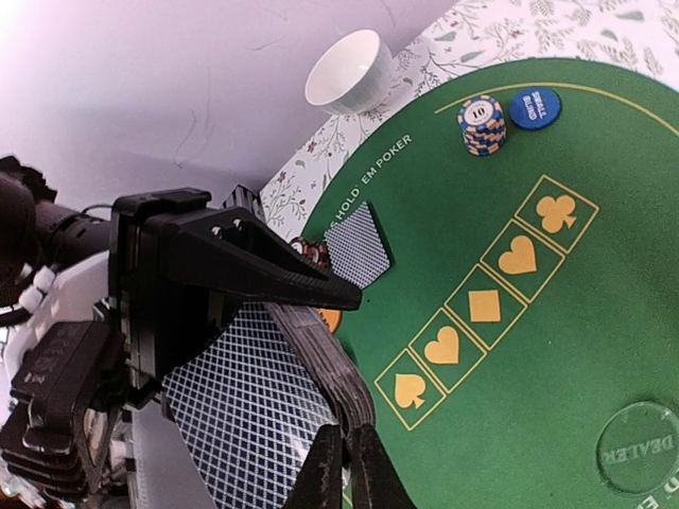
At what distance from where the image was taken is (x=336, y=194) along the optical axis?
413 millimetres

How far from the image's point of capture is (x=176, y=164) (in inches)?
20.97

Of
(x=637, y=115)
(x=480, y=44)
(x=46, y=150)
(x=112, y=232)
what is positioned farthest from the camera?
(x=46, y=150)

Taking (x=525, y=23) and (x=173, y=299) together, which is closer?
(x=173, y=299)

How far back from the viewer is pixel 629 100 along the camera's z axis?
212 millimetres

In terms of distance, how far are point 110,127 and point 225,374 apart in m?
0.49

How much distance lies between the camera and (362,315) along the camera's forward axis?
333 mm

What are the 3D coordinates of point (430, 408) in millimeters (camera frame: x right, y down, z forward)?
(69, 121, 257)

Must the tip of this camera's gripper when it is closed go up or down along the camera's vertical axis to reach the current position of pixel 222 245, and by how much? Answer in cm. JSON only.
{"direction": "up", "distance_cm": 5.5}

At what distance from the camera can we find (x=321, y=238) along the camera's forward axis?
1.332 feet

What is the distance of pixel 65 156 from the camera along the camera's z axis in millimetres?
441

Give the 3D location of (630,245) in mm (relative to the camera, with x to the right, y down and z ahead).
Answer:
(198, -5, 192)

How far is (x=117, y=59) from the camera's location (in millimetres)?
375

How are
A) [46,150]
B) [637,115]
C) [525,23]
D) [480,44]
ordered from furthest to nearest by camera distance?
[46,150], [480,44], [525,23], [637,115]

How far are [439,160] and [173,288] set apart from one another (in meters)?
0.27

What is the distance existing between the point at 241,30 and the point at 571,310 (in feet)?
1.60

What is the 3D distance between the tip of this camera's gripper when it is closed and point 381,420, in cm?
21.0

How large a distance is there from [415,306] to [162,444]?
0.53 metres

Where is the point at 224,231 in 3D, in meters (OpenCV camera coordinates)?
(-0.048, -0.008, 0.143)

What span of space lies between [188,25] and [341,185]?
29.8 cm

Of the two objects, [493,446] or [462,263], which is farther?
[462,263]

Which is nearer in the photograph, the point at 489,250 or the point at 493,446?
the point at 493,446

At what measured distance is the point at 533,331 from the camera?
0.23 m

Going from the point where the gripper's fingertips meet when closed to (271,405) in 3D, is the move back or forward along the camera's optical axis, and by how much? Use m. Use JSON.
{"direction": "forward", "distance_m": 0.020}

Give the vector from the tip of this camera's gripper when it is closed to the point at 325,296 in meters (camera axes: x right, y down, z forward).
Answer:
(-0.007, -0.035, 0.045)

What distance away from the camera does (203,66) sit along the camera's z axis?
0.43 m

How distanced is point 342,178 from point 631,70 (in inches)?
12.98
